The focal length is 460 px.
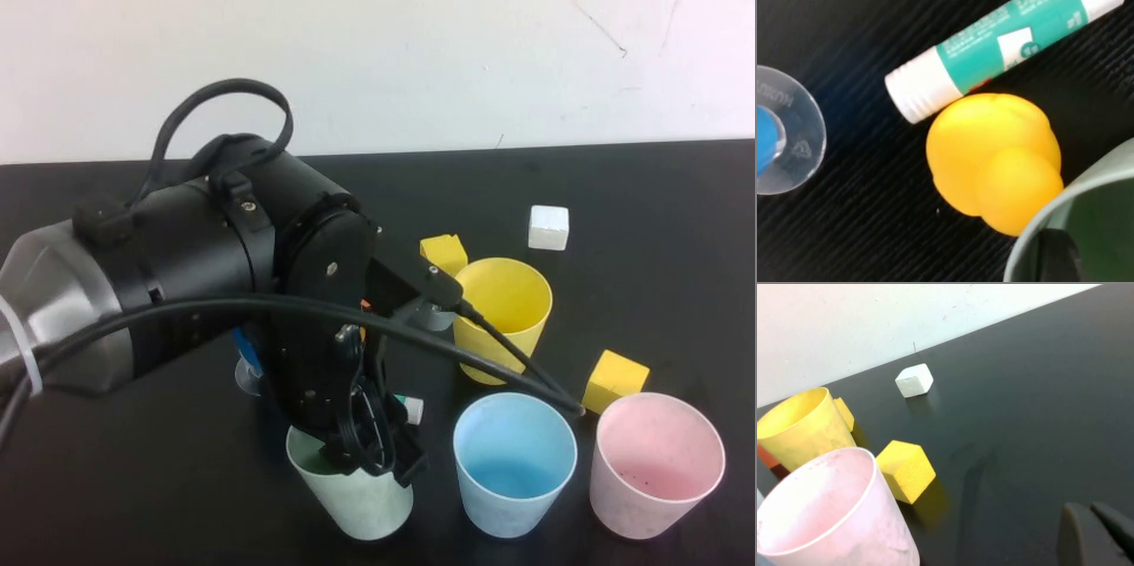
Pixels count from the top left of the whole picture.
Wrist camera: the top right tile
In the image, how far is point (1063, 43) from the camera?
171 mm

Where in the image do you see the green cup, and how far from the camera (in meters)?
(1126,211), 0.174 meters

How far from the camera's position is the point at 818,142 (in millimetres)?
186

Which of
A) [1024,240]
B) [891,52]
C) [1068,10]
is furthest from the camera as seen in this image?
[891,52]

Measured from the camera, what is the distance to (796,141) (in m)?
0.185

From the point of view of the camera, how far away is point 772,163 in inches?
7.40

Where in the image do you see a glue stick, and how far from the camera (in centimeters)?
[1005,38], 15.3 centimeters

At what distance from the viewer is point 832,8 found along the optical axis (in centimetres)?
17.9

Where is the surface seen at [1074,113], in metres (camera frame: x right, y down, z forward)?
(0.050, -0.011, 0.175)

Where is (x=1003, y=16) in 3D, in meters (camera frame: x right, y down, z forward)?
(0.019, -0.042, 0.152)

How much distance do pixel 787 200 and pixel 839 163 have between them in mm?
28

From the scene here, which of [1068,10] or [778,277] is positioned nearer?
[1068,10]

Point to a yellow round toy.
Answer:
(994, 161)

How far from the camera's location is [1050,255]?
0.313ft

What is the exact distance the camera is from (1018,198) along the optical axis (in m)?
0.141

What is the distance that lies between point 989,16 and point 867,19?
0.051m

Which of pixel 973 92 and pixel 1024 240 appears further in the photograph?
pixel 973 92

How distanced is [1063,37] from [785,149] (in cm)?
11.5

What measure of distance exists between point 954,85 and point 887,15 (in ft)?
0.138

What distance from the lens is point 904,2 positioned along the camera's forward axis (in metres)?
0.175
